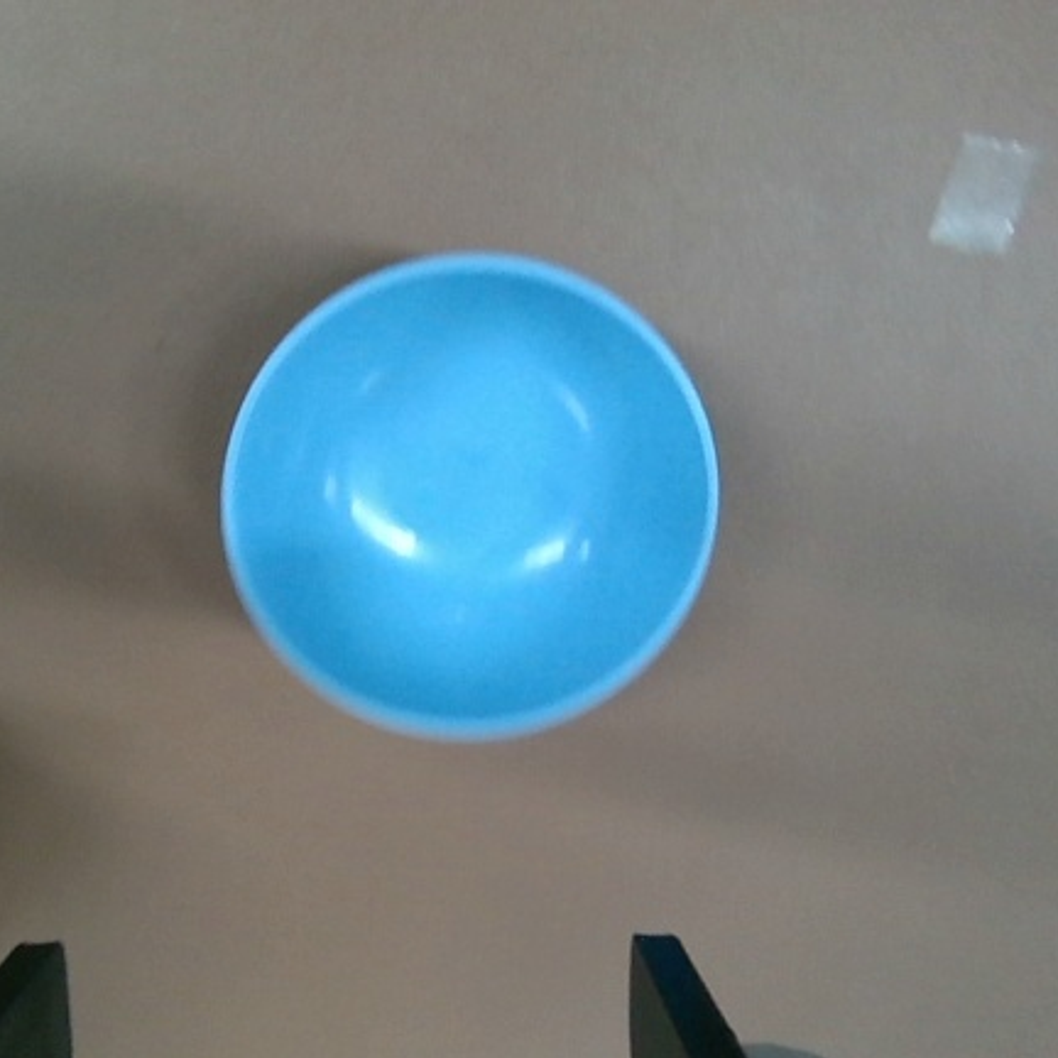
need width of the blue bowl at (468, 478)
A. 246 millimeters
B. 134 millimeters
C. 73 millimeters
B.
